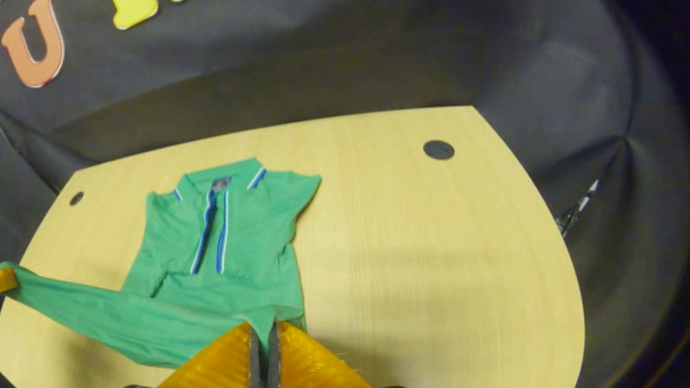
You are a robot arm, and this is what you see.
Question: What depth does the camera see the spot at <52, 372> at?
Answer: 19.9 cm

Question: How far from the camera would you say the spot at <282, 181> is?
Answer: 49.3 cm

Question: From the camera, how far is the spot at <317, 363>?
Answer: 10.7 cm

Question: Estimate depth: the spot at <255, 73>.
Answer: 51.3 cm

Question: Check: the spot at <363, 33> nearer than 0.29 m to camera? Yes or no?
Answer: no

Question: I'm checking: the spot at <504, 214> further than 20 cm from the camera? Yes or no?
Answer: yes

